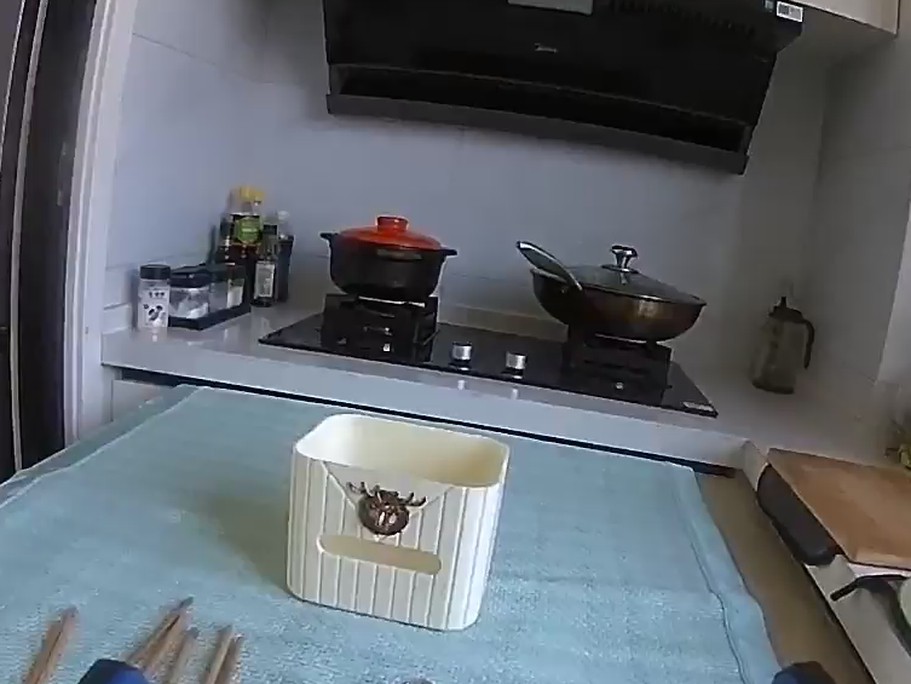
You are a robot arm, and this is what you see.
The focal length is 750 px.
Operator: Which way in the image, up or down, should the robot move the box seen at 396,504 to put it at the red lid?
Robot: up
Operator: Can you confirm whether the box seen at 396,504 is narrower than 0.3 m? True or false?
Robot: true
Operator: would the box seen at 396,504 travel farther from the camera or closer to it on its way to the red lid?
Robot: farther
